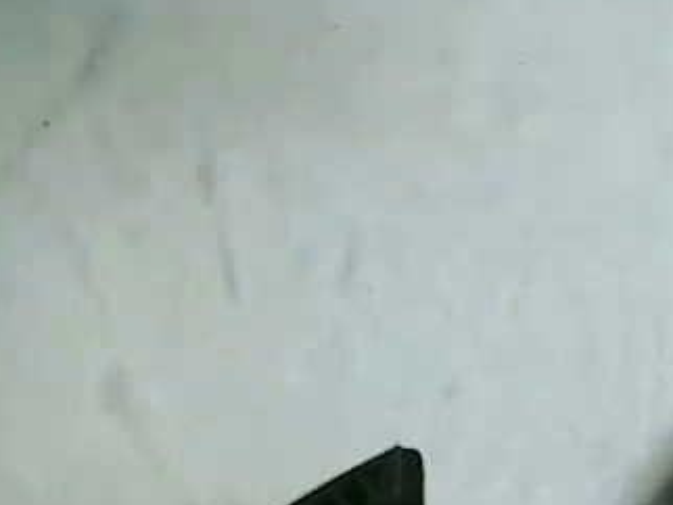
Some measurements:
1. From where this photo was taken, how far away is pixel 90,67?
Options: 25.3 centimeters | 63.2 centimeters | 40.0 centimeters
25.3 centimeters
2. What's the distance from my viewpoint to pixel 352,347?
Options: 25.1 centimeters | 37.2 centimeters
25.1 centimeters
3. please estimate depth for pixel 258,19
Options: 250.5 centimeters | 116.3 centimeters | 54.0 centimeters | 25.0 centimeters
25.0 centimeters
4. Straight-line distance, pixel 602,67 to pixel 90,67?
Options: 6.3 centimeters | 1.5 centimeters | 3.1 centimeters | 13.0 centimeters
13.0 centimeters
